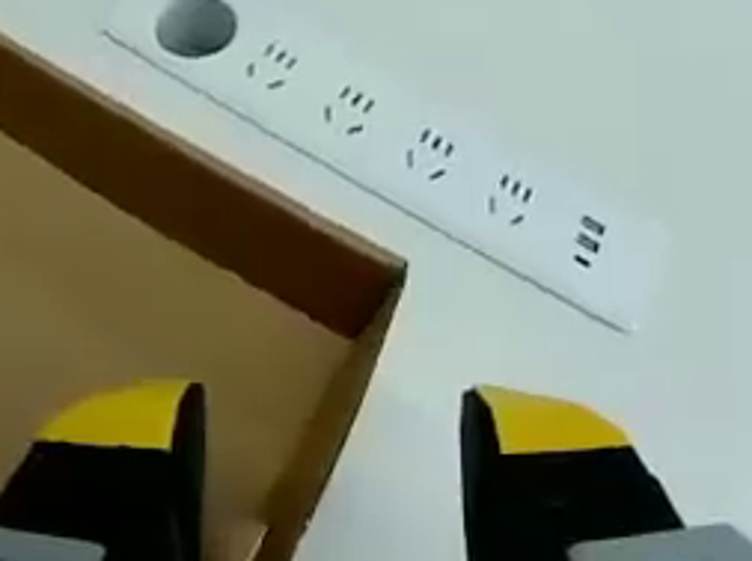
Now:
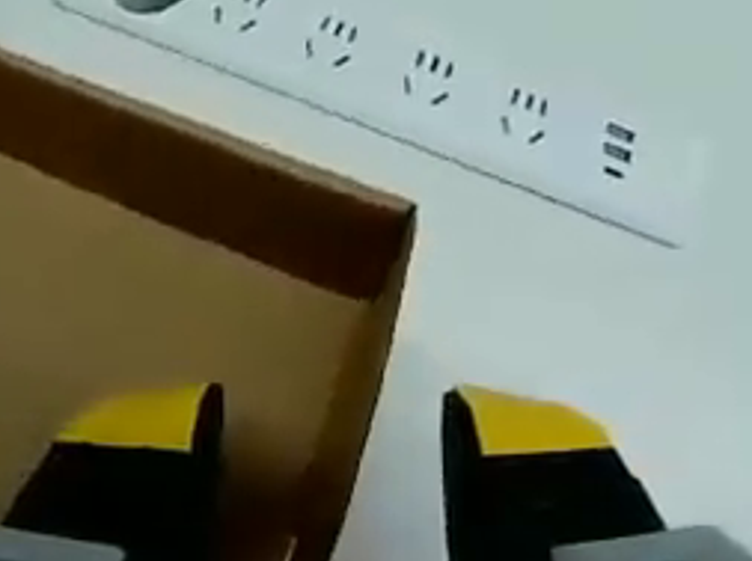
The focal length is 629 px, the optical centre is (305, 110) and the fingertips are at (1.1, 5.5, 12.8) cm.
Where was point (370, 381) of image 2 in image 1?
[345, 415]
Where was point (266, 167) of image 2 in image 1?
[277, 208]
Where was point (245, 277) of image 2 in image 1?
[244, 303]
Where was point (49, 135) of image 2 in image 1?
[82, 146]
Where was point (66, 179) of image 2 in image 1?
[93, 189]
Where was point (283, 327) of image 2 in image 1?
[273, 351]
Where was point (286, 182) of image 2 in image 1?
[294, 224]
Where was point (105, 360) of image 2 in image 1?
[106, 355]
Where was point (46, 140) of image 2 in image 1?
[78, 151]
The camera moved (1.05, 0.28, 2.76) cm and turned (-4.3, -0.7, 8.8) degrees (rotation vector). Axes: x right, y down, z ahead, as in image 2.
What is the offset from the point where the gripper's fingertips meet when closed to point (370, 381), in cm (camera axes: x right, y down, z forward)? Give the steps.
Same point in image 1: (345, 415)
Lens distortion: too large to triangulate
Estimated depth ≈ 11.4 cm
Right of the camera ≈ 1.3 cm
Down from the camera ≈ 5.3 cm
From the fingertips = (right, down, depth) − fingertips = (1.3, 5.3, 11.4) − (1.1, 5.5, 12.8) = (0.2, -0.2, -1.4) cm
Would closing now pinch that exact spot? yes
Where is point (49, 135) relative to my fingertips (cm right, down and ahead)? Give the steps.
Same point in image 1: (82, 146)
Lens distortion: too large to triangulate
Estimated depth ≈ 15.5 cm
Right of the camera ≈ -6.7 cm
Down from the camera ≈ 0.6 cm
From the fingertips = (right, down, depth) − fingertips = (-6.7, 0.6, 15.5) − (1.1, 5.5, 12.8) = (-7.8, -4.9, 2.7) cm
Would closing now pinch that exact spot? no
